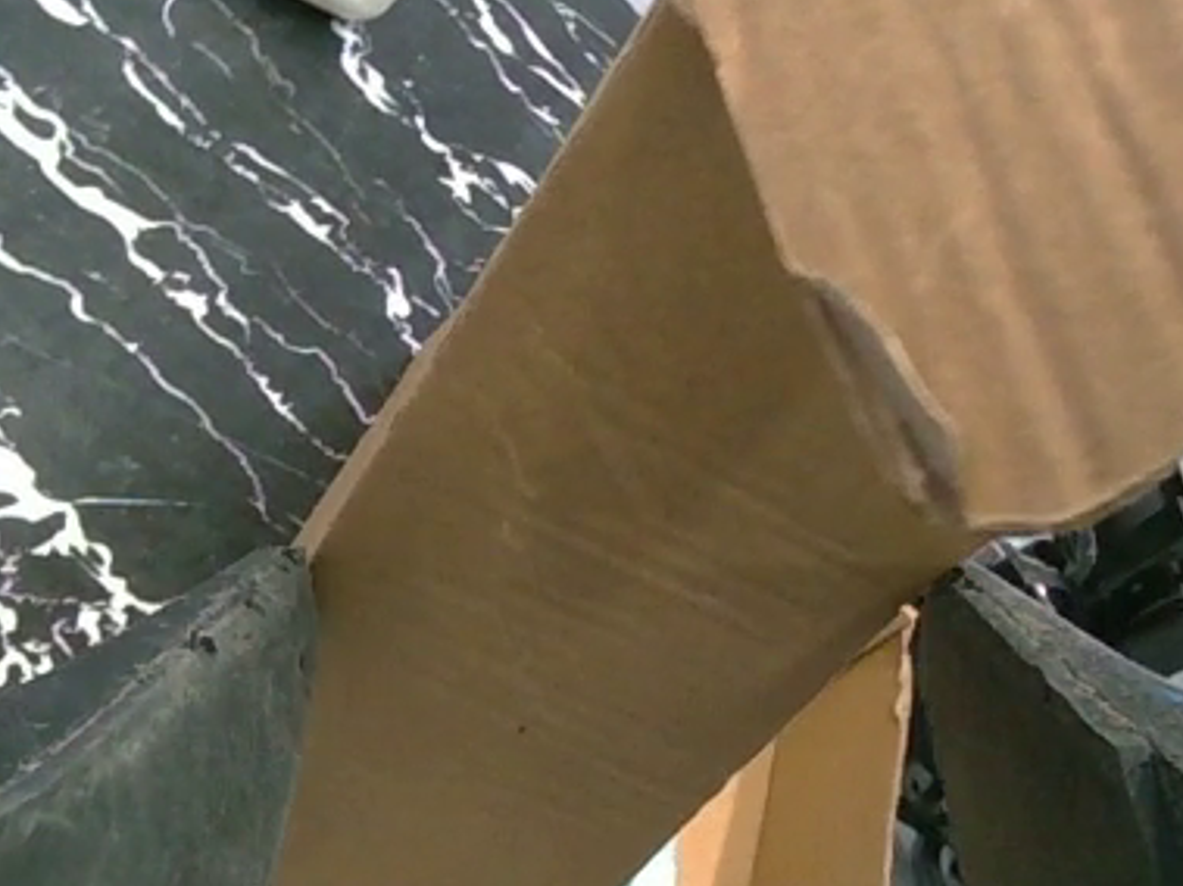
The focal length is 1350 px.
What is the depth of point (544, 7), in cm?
64.4
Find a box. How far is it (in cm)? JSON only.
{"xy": [663, 538], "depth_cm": 13.2}
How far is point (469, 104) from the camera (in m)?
0.550
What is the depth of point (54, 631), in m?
0.303
